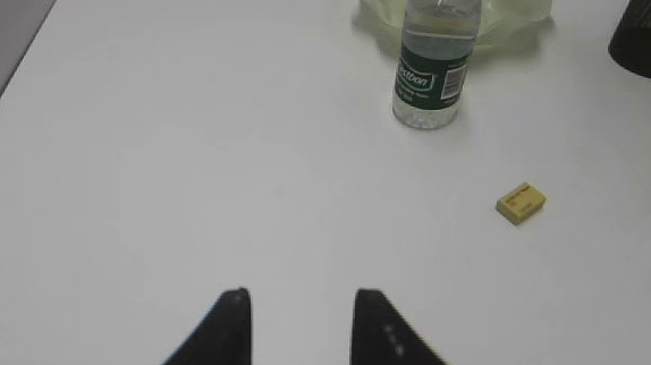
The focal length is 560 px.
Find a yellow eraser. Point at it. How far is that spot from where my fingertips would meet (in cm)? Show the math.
Where the fingertips would meet: at (298, 328), depth ~ 12.0 cm
Yellow eraser: at (523, 201), depth ~ 43.1 cm
Forward = object depth - fingertip depth = 43.1 - 12.0 = 31.1 cm
Right of the fingertips ~ 17.8 cm
Down from the fingertips ~ -1.7 cm
Straight-line distance = sqrt(forward**2 + right**2 + down**2) = sqrt(31.1**2 + 17.8**2 + (-1.7)**2) = 35.9 cm
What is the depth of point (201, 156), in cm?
48.3
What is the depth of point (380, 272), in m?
0.401
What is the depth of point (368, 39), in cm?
59.4
